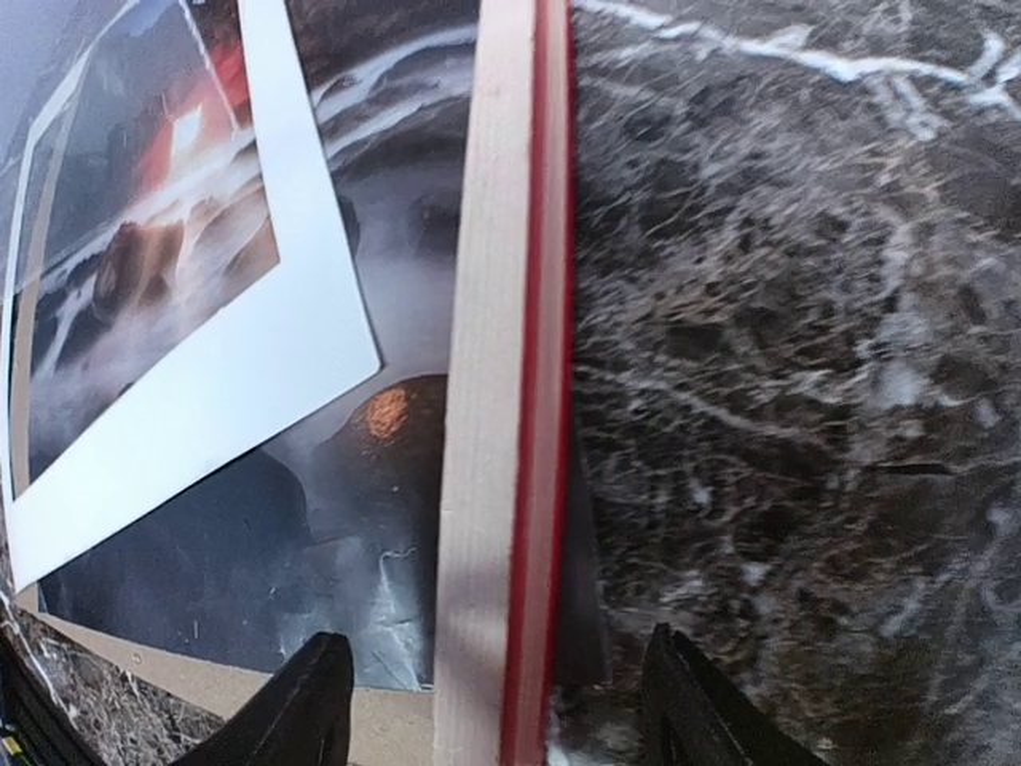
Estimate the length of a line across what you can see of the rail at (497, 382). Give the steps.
Physical size ≈ 2.6 cm
Edge pixels: (449, 380), (567, 385)
Apparent size = √((567 − 449)² + (385 − 380)²) = 118 px
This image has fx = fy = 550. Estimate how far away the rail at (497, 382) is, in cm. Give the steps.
Distance = focal length × physical size / apparent size = 550 × 2.6 / 118 = 12.1 cm
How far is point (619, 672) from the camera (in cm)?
11.1
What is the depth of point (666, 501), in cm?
11.3
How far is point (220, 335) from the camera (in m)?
0.165
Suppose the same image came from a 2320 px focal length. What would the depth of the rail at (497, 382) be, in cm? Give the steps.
Distance = focal length × physical size / apparent size = 2320 × 2.6 / 118 = 51.1 cm
